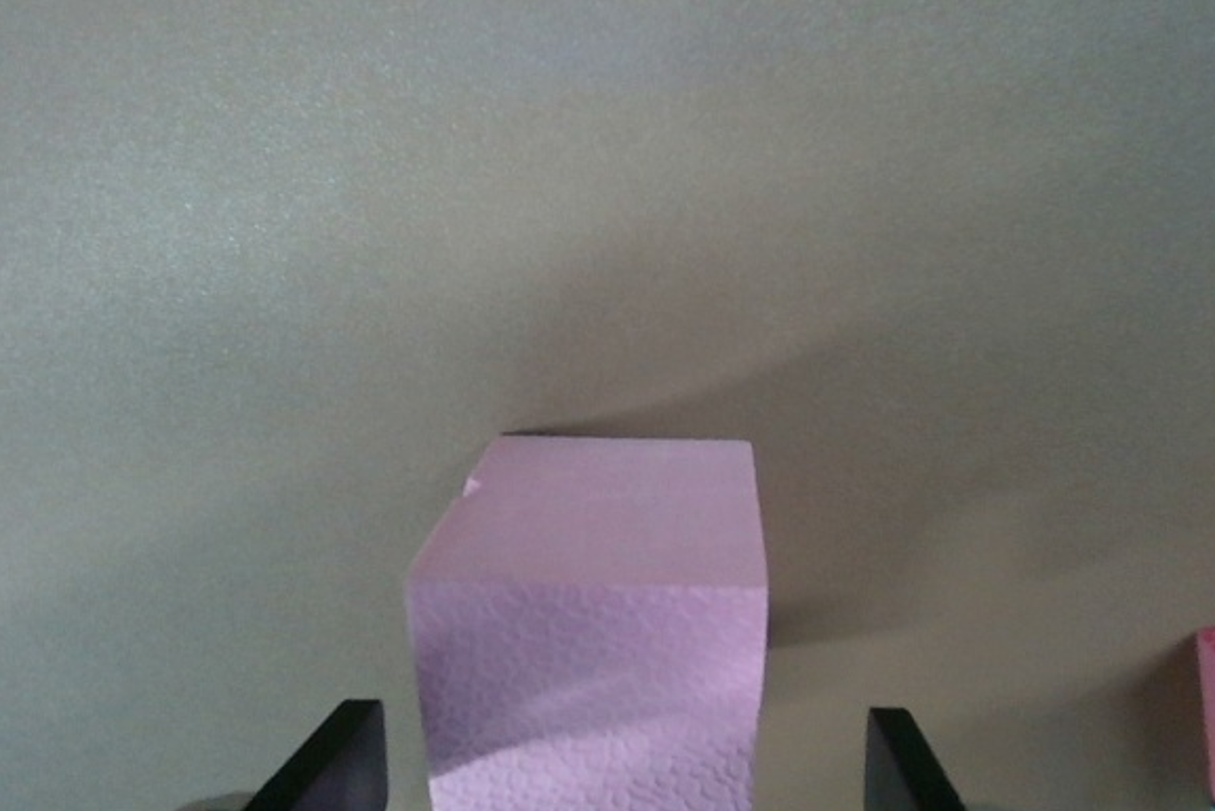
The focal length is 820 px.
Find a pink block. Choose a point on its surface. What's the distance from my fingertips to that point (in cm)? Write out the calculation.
Where the fingertips would meet: pixel (627, 747), depth: about 16.4 cm
Pink block: pixel (584, 597), depth: about 13.2 cm
Forward = object depth - fingertip depth = 13.2 - 16.4 = -3.2 cm
Right of the fingertips: about -0.5 cm
Down from the fingertips: about -3.7 cm
Total distance = sqrt(forward^2 + right^2 + down^2) = sqrt((-3.2)^2 + (-0.5)^2 + (-3.7)^2) = 4.9 cm
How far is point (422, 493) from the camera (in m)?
0.195
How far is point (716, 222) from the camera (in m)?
0.168
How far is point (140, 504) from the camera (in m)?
0.199
